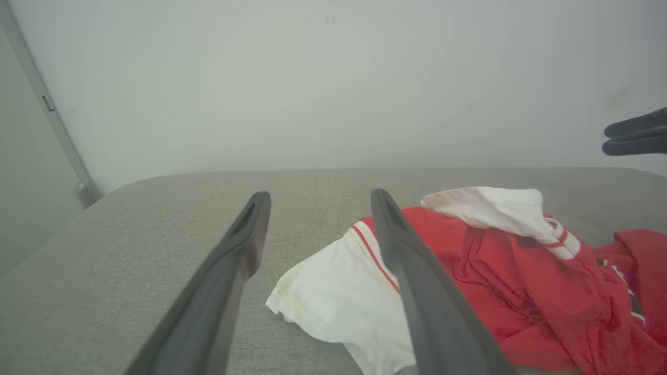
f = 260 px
Estimate how far from the lens the surface at 529,179 is. Answer: Roughly 42.6 cm.
The surface at 178,260 or the surface at 437,113, which one's closer? Answer: The surface at 178,260.
Please report the distance between the lens and the surface at 550,341. Answer: Roughly 17.9 cm.
Which is closer: the surface at 559,242, the surface at 204,113? Answer: The surface at 559,242.
